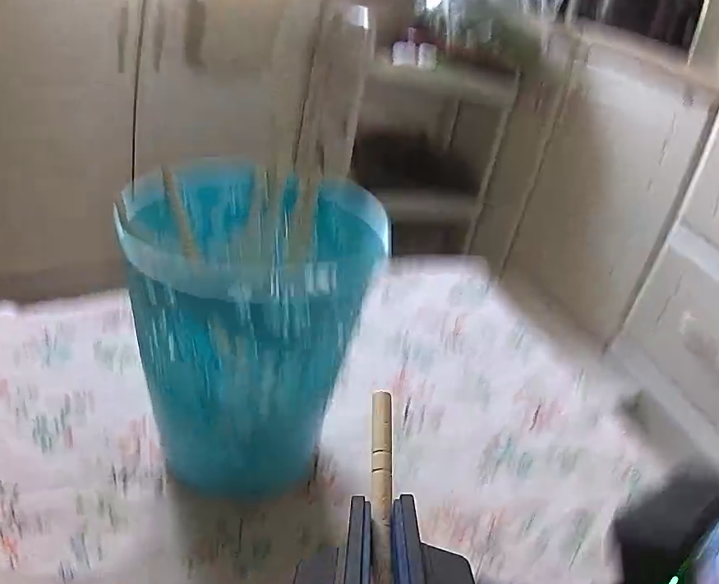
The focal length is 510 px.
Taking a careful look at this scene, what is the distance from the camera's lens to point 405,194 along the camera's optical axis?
3.302 feet

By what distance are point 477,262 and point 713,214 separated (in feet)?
1.94

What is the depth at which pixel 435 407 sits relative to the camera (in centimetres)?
37.0

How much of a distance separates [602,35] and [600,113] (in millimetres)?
157

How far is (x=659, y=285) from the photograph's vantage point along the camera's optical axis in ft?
2.37

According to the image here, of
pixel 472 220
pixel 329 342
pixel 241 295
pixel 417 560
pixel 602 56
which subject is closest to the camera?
pixel 417 560

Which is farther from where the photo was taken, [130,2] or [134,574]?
[130,2]

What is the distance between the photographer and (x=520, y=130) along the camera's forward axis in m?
0.99

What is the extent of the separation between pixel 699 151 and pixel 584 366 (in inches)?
15.94

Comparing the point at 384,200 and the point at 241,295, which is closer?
the point at 241,295

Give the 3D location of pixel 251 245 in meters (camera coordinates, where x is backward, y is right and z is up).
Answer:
(-0.295, -0.064, 0.029)

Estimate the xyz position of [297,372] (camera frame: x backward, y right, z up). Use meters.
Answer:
(-0.230, -0.029, -0.037)

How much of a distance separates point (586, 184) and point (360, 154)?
1.576 feet

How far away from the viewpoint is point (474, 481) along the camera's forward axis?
31.4 cm

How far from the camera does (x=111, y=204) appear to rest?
1.02 meters

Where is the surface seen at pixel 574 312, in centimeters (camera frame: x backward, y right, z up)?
(-89.9, 40.6, -2.8)

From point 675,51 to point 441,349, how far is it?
101.8cm

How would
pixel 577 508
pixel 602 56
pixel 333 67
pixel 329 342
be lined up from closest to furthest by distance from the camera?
pixel 329 342 → pixel 577 508 → pixel 602 56 → pixel 333 67

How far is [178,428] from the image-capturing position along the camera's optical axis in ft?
0.84

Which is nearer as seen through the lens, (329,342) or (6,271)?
(329,342)

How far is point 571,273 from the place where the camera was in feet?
2.96

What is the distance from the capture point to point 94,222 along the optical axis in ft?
3.37

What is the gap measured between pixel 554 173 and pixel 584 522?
2.538 ft
